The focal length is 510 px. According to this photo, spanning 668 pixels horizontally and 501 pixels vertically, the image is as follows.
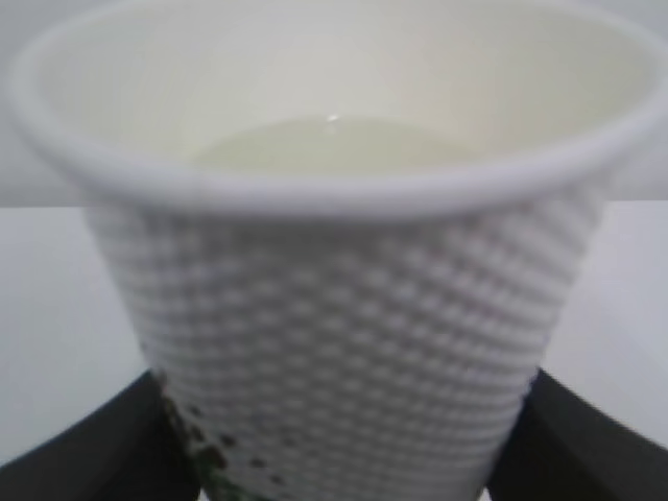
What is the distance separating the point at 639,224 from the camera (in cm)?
24.5

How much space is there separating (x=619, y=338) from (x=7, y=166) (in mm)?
282

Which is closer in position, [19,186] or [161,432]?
[161,432]

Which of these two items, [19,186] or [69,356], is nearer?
[69,356]

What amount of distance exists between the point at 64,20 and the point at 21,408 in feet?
0.52

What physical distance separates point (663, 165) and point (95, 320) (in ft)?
0.94

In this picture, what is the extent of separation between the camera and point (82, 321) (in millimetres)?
182

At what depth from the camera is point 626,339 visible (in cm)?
18.3

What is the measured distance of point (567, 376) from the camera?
168 millimetres

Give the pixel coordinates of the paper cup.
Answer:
(334,282)

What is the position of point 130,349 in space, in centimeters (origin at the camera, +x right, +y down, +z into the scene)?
(-6.8, 3.9, 17.2)

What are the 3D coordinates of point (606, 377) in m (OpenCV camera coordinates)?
(0.089, 0.047, 0.169)

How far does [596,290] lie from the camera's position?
204 millimetres

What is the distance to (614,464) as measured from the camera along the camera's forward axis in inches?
2.63

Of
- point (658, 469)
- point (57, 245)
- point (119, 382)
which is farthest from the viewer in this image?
point (57, 245)

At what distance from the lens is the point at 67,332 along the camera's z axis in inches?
6.99

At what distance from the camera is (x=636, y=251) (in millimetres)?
228

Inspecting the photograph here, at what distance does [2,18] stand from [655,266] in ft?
0.96
